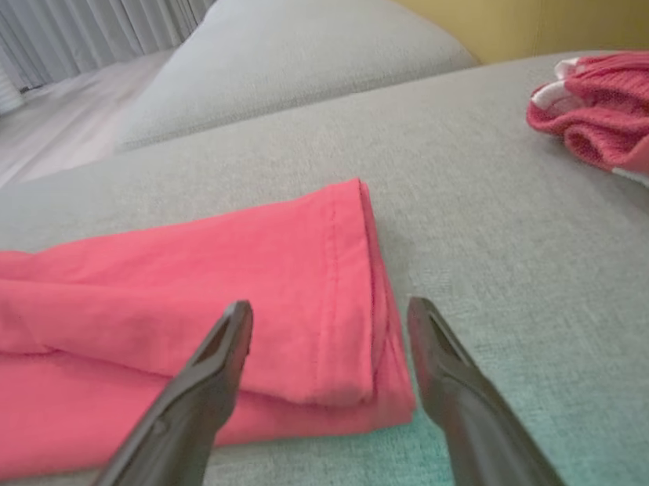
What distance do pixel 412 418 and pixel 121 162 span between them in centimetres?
31.1

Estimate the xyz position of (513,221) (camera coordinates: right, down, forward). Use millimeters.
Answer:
(87, -10, 178)

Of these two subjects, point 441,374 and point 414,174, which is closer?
point 441,374

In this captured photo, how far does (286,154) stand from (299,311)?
0.510 feet

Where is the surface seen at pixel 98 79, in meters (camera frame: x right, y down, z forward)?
(-1.619, -1.171, 2.853)

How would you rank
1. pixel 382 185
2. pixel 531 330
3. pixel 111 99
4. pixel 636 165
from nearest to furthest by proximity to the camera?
pixel 531 330
pixel 636 165
pixel 382 185
pixel 111 99

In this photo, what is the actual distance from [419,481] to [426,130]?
214 millimetres

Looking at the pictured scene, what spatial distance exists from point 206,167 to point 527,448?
26.3cm

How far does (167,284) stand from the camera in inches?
6.81

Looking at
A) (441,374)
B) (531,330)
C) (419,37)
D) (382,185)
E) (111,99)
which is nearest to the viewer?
(441,374)

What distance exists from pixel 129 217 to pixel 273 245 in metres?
0.123

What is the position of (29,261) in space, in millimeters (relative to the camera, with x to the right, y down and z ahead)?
(-153, 10, 198)

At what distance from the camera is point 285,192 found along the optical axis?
233mm

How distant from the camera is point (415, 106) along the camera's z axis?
0.296 m

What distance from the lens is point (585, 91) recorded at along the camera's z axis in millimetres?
195

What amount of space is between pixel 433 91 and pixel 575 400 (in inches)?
10.23

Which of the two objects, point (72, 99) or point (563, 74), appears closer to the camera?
point (563, 74)

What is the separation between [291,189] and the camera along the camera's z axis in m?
0.233

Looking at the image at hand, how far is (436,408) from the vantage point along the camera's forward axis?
0.082 m

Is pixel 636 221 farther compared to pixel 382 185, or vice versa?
pixel 382 185

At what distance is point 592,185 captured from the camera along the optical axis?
0.188 metres

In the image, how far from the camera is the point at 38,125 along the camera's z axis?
2.214m

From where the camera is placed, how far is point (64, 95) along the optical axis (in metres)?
2.723
